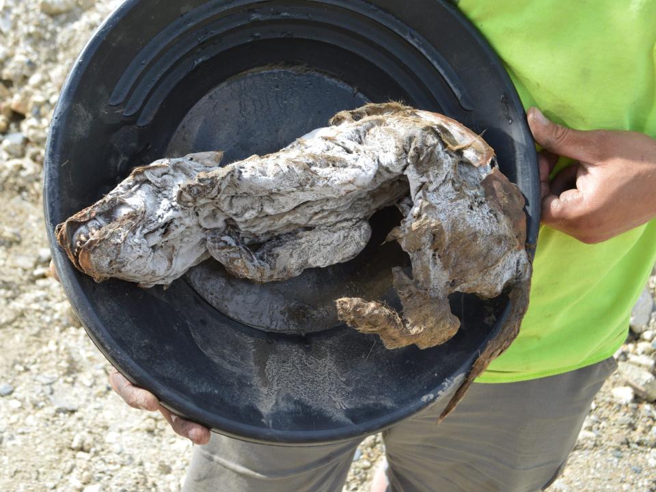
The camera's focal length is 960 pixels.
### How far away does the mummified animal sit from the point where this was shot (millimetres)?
Approximately 786 mm.

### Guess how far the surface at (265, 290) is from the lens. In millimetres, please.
Approximately 833 mm.

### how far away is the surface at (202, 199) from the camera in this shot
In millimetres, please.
Approximately 736 mm.

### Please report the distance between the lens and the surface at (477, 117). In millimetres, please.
Approximately 816 mm.

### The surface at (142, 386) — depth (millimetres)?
Approximately 735 mm.

